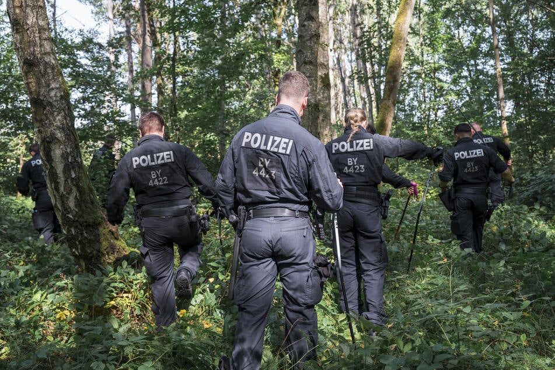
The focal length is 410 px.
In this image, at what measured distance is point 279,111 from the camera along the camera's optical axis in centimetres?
337

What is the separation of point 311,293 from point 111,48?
10012 mm

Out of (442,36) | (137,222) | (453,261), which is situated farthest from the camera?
(442,36)

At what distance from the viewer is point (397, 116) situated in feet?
63.0

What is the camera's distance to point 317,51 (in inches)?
269

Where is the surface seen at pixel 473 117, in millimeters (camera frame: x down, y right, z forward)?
(-3048, 8791, 18406)

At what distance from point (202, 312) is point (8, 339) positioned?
6.28ft

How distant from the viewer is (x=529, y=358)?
119 inches

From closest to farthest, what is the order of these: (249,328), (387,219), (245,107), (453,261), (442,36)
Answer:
1. (249,328)
2. (453,261)
3. (387,219)
4. (245,107)
5. (442,36)

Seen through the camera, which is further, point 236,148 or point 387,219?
point 387,219

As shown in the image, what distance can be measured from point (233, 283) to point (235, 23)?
8160 mm

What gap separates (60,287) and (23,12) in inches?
128

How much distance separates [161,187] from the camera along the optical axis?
4332 mm

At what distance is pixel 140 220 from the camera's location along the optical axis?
4.38 m

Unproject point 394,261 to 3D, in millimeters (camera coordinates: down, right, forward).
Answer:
(1122, 1729, 6051)

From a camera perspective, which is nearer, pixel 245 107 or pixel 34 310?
pixel 34 310

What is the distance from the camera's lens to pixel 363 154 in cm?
461

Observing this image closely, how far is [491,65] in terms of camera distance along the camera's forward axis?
25062mm

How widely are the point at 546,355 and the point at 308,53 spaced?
17.1 ft

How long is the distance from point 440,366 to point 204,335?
2.08m

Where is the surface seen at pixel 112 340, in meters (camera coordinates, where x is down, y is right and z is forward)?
(1.37, -1.45, 3.61)

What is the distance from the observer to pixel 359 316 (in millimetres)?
3789

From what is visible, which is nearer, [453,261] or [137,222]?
[137,222]
